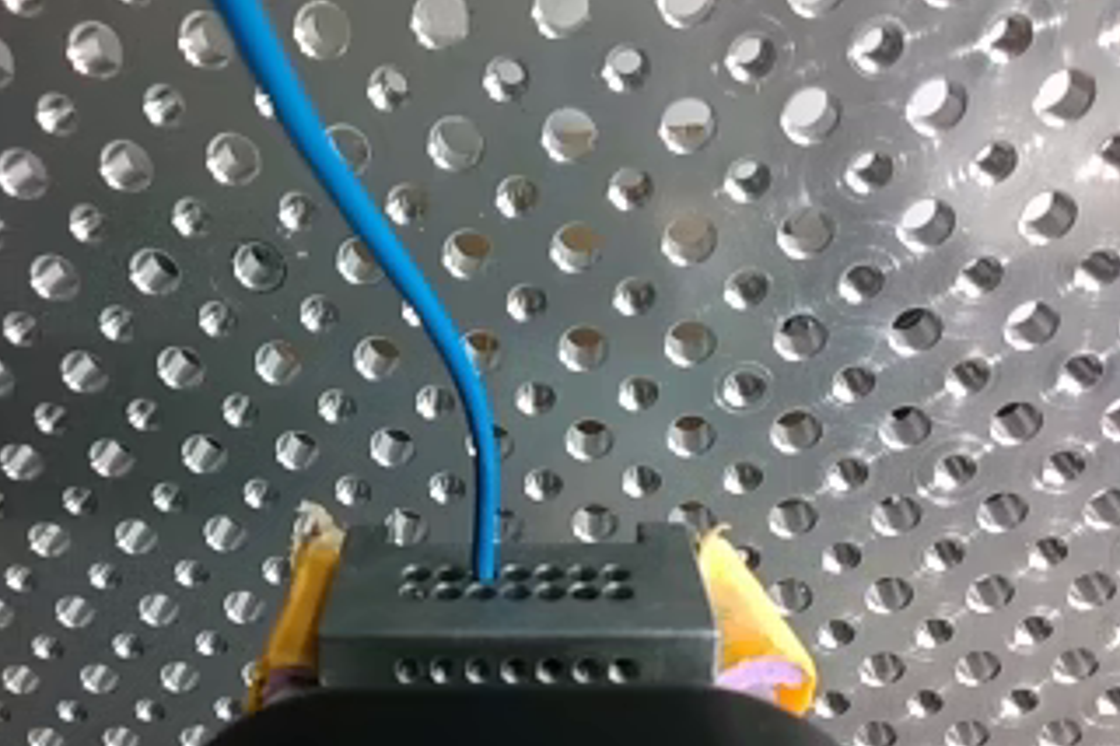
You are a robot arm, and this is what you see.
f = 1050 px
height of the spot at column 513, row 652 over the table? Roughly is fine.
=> Its height is 10 cm.
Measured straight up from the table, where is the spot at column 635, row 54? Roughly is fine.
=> It's 0 cm up.
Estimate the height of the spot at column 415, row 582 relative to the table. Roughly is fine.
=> It's 9 cm up.
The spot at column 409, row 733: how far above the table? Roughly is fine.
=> It's 12 cm up.
